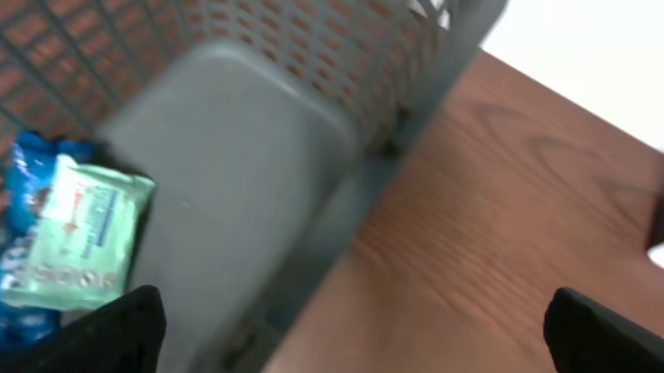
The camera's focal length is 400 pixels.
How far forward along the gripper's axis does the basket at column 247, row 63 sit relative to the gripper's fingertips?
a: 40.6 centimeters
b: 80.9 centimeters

a

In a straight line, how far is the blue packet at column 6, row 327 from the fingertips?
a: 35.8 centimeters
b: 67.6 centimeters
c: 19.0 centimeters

a

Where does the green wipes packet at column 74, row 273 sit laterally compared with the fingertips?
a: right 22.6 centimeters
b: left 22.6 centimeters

b

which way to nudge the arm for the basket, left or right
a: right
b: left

b

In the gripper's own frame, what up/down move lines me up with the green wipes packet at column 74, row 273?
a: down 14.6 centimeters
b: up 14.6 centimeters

a

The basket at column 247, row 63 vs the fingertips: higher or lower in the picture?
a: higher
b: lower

a

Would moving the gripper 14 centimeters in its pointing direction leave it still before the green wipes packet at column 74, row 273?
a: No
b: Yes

b

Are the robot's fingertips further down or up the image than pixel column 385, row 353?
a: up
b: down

a

